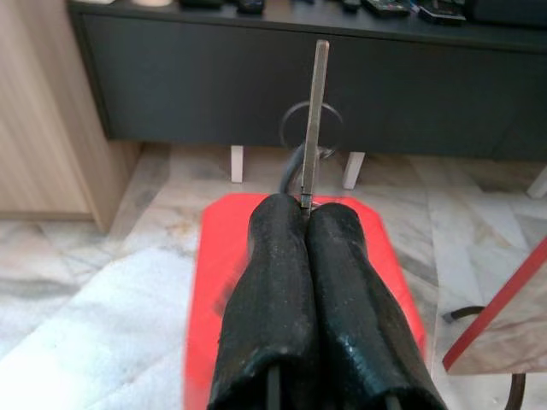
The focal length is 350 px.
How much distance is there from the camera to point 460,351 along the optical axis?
50.9 cm

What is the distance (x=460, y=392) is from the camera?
74.5 centimetres

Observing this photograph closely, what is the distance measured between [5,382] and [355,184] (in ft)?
3.501

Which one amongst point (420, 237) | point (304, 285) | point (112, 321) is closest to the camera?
point (304, 285)

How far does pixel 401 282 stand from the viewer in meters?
0.419

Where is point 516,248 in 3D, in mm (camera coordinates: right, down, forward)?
(755, 135, 1082)

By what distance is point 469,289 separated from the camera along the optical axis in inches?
37.22

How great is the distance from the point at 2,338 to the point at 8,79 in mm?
540

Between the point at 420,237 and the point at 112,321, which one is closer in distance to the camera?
the point at 112,321

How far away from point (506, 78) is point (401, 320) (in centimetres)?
104.8

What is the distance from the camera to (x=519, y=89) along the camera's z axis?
2.946ft

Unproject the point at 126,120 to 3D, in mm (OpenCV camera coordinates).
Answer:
(-394, -222, 906)

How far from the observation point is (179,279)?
2.906 feet

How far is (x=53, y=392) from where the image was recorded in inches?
26.77

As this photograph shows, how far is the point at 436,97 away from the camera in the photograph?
2.965 feet

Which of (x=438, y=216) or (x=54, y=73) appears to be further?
(x=438, y=216)

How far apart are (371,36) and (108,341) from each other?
0.916 meters
